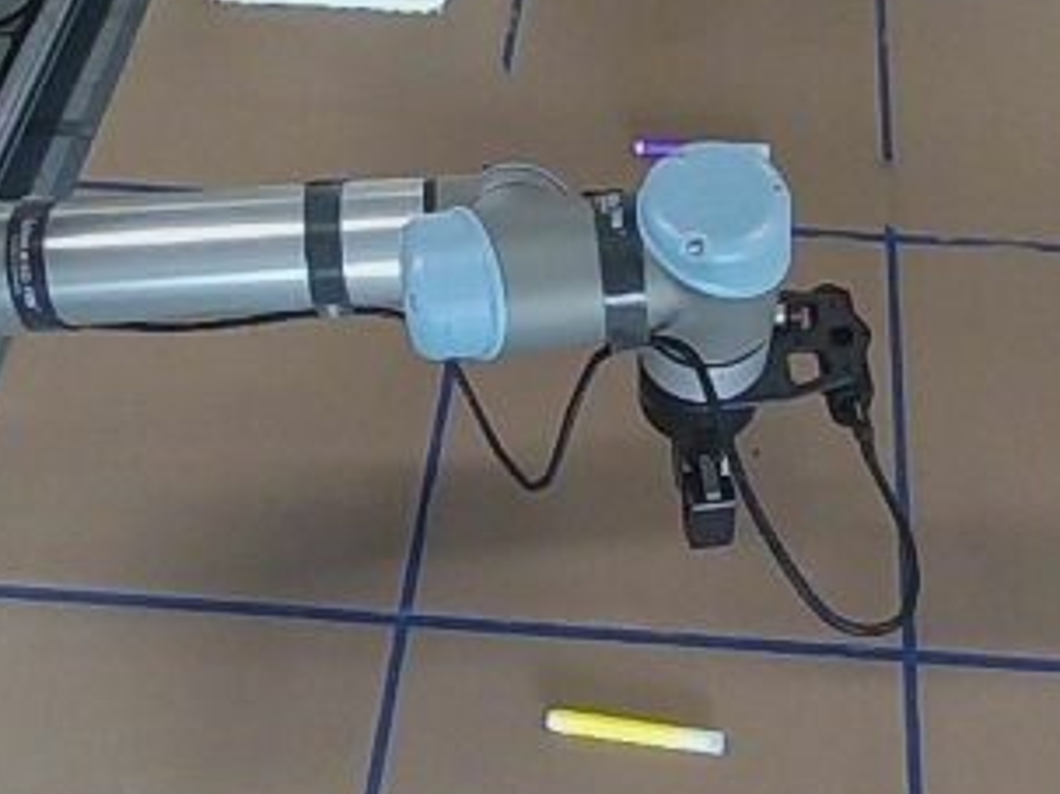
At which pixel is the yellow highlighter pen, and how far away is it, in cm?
(582, 725), 97.1 cm
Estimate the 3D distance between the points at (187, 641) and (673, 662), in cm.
38.2
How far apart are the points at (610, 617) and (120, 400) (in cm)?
47.6
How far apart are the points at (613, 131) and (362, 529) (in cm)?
47.8
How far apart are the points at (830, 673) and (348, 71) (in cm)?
77.9
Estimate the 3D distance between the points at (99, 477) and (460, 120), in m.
0.483
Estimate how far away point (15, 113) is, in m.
2.308
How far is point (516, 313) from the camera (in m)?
0.627
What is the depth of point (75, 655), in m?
1.008
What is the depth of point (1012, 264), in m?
1.228
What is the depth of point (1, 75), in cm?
233.7
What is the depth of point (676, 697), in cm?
99.2
